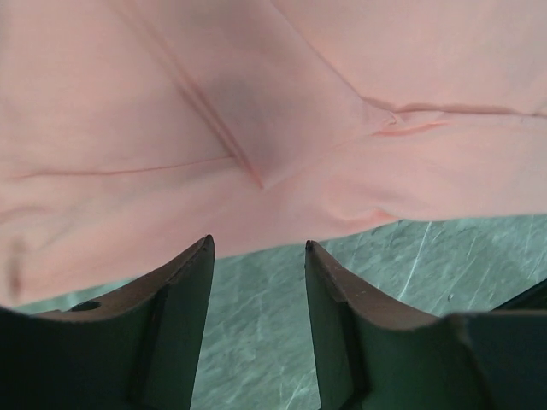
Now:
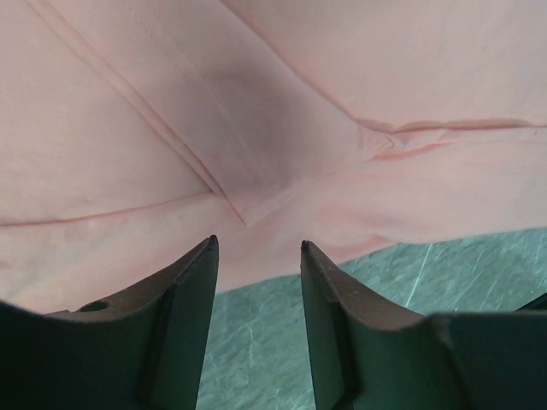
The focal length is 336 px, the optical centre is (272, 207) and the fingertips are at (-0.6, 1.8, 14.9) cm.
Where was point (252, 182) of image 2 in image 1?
[269, 149]
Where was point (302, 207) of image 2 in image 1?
[313, 177]
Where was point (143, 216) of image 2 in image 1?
[172, 174]
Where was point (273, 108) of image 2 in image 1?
[290, 81]
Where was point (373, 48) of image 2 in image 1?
[379, 33]
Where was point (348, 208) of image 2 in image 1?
[354, 181]
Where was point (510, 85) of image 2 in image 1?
[499, 75]
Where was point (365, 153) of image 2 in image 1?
[369, 127]
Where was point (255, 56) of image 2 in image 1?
[278, 33]
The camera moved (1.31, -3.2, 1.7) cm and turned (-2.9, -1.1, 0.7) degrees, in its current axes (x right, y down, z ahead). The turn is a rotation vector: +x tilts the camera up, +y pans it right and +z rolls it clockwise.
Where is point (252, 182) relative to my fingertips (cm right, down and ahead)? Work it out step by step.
Same point in image 1: (269, 149)
Lens distortion: small
Corrected for the turn = (269, 149) rotated by (2.9, 1.1, -0.7) degrees = (275, 131)
Shift in y = 131 - 182 = -51 px
Pixels from centre = 131 - 207 = -76 px
Depth = (focal length * move down - pixels from centre * move ahead) / shift = (336 * (-3.2) - (-76) * 1.7) / (-51) = (-1075.2 - (-129.2)) / (-51) = -946 / (-51) = 18.5 cm
Right of the camera = (x - centre x) * depth / focal length = (252 - 272) * 18.5 / 336 = -1.1 cm
Down from the camera = (y - centre y) * depth / focal length = (182 - 207) * 18.5 / 336 = -1.4 cm
From the fingertips = (right, down, depth) - fingertips = (-1.1, -1.4, 18.5) - (-0.6, 1.8, 14.9) = (-0.5, -3.2, 3.6) cm
Between the fingers? no
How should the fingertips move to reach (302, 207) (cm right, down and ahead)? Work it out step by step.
Same point in image 1: (313, 177)
Lens distortion: small
Corrected for the turn = (313, 177) rotated by (2.9, 1.1, -0.7) degrees = (319, 159)
Shift in y = 159 - 207 = -48 px
Pixels from centre = 159 - 207 = -48 px
Depth = (focal length * move down - pixels from centre * move ahead) / shift = (336 * (-3.2) - (-48) * 1.7) / (-48) = (-1075.2 - (-81.6)) / (-48) = -993.6 / (-48) = 20.7 cm
Right of the camera = (x - centre x) * depth / focal length = (302 - 272) * 20.7 / 336 = 1.8 cm
Down from the camera = (y - centre y) * depth / focal length = (207 - 207) * 20.7 / 336 = 0.0 cm
From the fingertips = (right, down, depth) - fingertips = (1.8, 0.0, 20.7) - (-0.6, 1.8, 14.9) = (2.4, -1.8, 5.8) cm
Between the fingers? no
